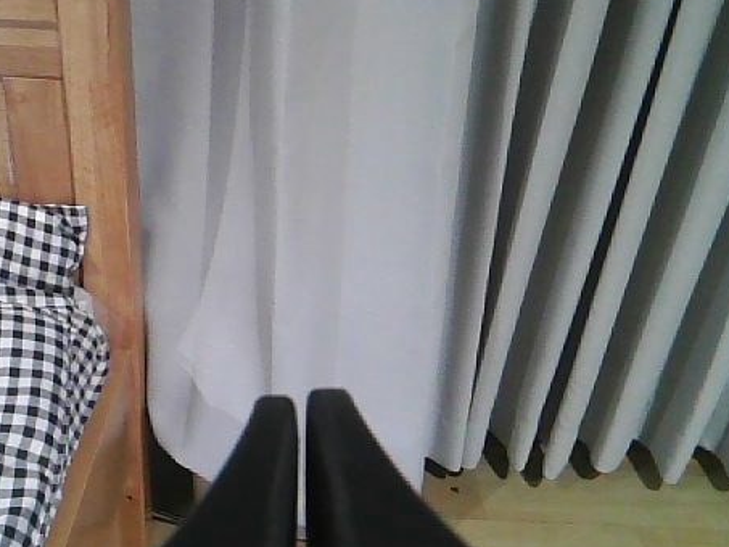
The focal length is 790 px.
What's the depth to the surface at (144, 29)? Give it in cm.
91.8 cm, roughly.
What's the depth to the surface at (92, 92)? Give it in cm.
83.2 cm, roughly.
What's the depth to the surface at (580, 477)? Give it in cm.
148.8 cm, roughly.
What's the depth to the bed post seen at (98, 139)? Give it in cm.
86.0 cm, roughly.
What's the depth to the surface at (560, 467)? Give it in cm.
141.2 cm, roughly.
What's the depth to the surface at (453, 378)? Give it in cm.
128.6 cm, roughly.
